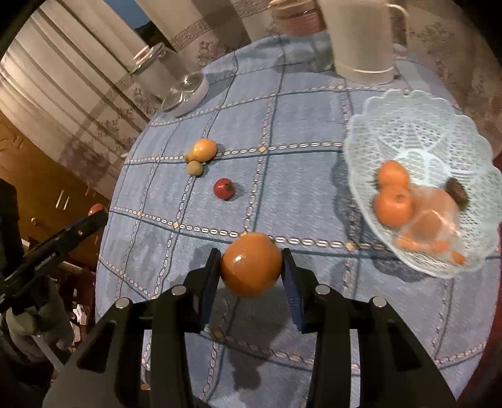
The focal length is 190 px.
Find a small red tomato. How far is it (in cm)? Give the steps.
Pixel: (223, 189)
Edges: (216, 181), (231, 196)
Size in the image = √((231 - 216)² + (196 - 181)²) = 21 px
True size ≈ 2.9 cm
Distance = focal length · true size / size in the image = 190 · 2.9 / 21 = 26.2 cm
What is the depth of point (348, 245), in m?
0.179
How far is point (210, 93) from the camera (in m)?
0.423
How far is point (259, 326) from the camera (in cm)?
18.3
